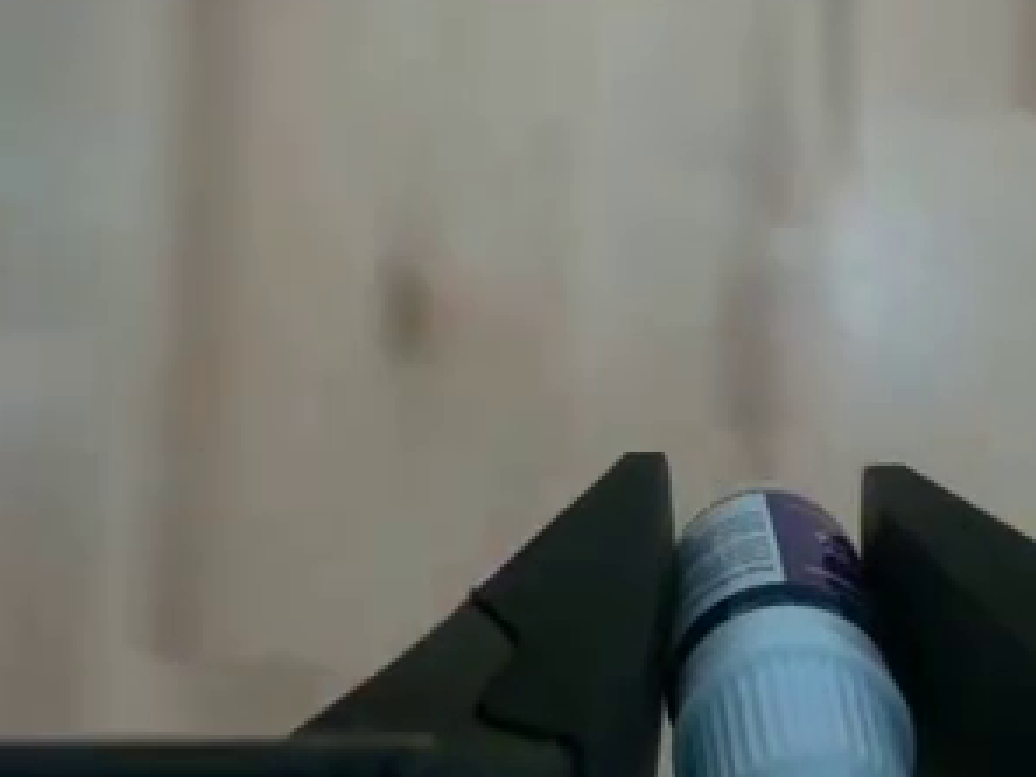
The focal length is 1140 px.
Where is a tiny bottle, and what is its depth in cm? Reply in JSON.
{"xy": [778, 687], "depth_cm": 7.7}
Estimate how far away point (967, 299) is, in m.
0.221
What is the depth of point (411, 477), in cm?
21.8
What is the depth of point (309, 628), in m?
0.217
